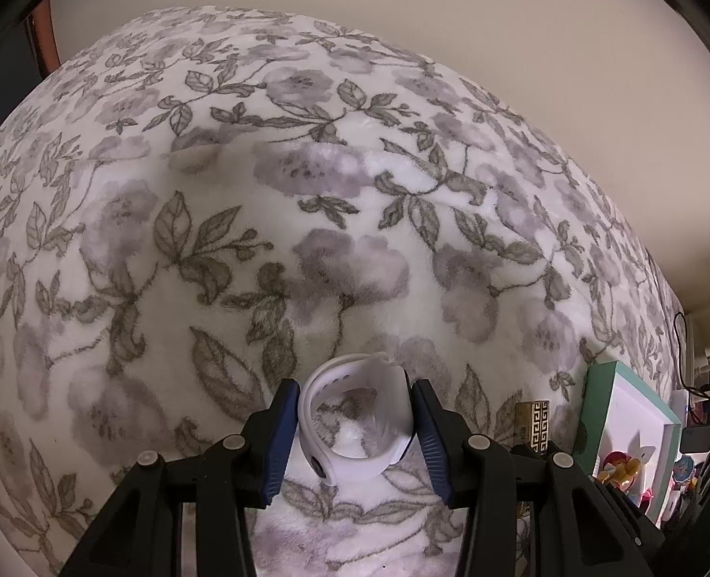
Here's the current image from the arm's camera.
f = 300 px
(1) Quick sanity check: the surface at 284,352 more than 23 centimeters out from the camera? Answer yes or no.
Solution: No.
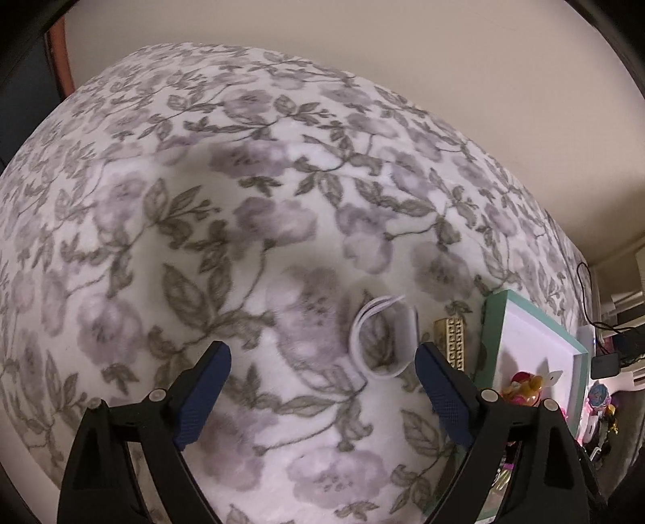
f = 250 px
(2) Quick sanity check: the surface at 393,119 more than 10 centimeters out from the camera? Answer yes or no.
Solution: Yes.
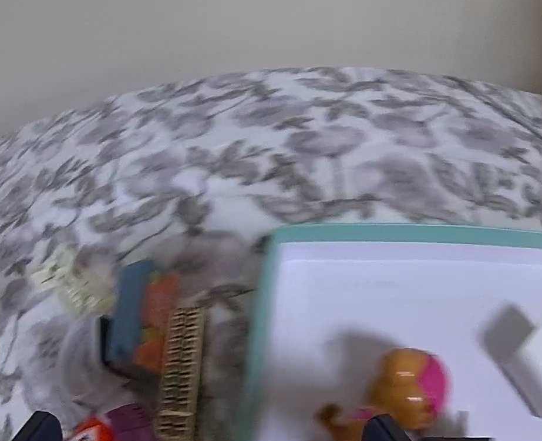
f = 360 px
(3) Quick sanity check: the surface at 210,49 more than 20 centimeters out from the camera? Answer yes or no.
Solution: Yes.
